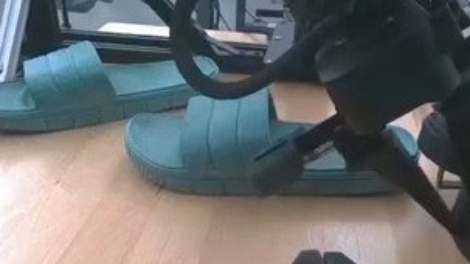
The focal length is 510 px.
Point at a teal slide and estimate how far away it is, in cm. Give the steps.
Pixel: (75, 93)
Edges: (72, 47), (85, 125)
Apparent size = √((85 − 72)² + (125 − 47)²) = 79 px
True size ≈ 8.1 cm
Depth = focal length × true size ÷ apparent size = 510 × 8.1 ÷ 79 = 52.3 cm
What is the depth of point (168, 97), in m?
0.530
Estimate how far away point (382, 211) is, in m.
0.417
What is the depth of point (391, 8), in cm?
23.2
